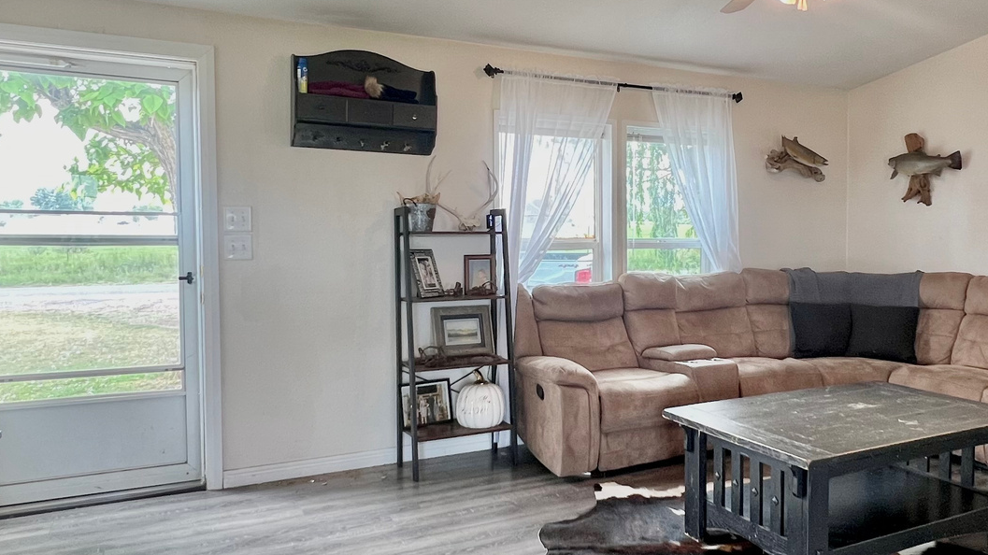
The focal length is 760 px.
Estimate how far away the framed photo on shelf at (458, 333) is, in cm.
421.1
